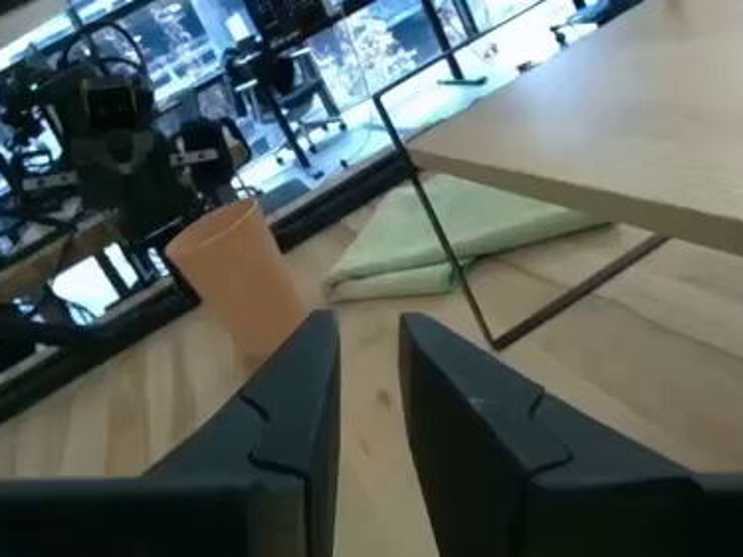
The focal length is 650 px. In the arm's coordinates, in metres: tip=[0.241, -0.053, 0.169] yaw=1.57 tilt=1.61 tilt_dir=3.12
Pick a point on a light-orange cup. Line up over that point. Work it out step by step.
Light-orange cup: at (226, 252)
Spot straight below the gripper: (475, 516)
Offset right in the picture ≈ -0.134 m
Offset up in the picture ≈ 0.387 m
Picture right, in the arm's axes = (cos(yaw), sin(yaw)) = (cos(1.57), sin(1.57)) = (0.001, 1.000)
Picture up, in the arm's axes = (-sin(yaw), cos(yaw)) = (-1.000, 0.001)
Move = offset right * picture right + offset up * picture up = -0.134 * (0.001, 1.000) + 0.387 * (-1.000, 0.001) = (-0.387, -0.134) m
Target = tip + move = (0.241, -0.053) + (-0.387, -0.134) = (-0.146, -0.187) m
Length of the move = sqrt((-0.387)^2 + (-0.134)^2) = 0.410 m
Lined up before the move (within 0.02 m)? 0.410 >= 0.02, so no
